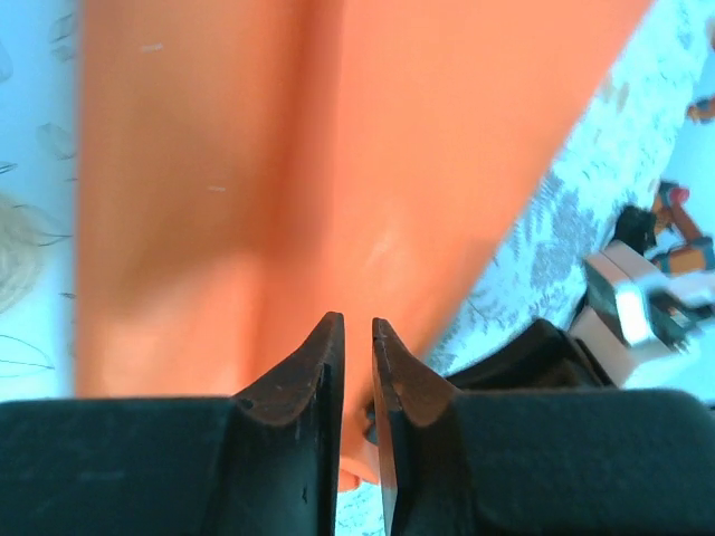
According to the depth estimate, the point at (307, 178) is 0.193 m from the camera.
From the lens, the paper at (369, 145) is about 0.200 m away.
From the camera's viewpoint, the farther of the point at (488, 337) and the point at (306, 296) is the point at (488, 337).
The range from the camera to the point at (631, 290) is 0.209 m.
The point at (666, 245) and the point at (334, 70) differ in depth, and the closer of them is the point at (334, 70).
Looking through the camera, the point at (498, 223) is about 0.275 m away.
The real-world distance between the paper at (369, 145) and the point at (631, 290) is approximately 0.144 m.
